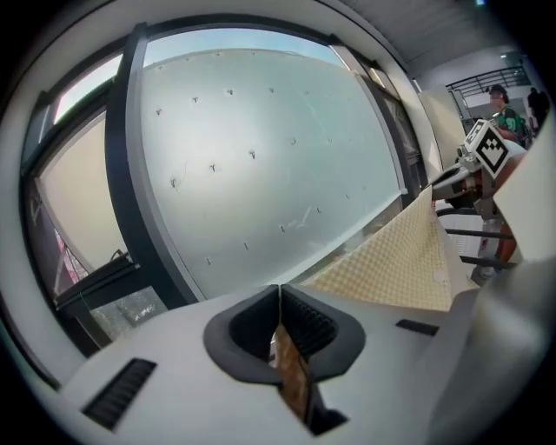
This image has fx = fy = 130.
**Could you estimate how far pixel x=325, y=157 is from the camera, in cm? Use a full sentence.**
From where the picture was taken, pixel x=325, y=157 is about 58 centimeters away.

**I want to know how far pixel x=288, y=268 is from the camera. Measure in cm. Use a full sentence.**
Pixel x=288, y=268 has a depth from the camera of 55 centimeters.

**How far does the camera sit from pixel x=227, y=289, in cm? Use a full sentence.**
Pixel x=227, y=289 is at a depth of 46 centimeters.

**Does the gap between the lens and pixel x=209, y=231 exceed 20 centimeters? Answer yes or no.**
yes

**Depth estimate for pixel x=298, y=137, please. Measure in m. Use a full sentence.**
From where the picture was taken, pixel x=298, y=137 is about 0.52 meters away.

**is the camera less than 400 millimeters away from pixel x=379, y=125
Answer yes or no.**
no

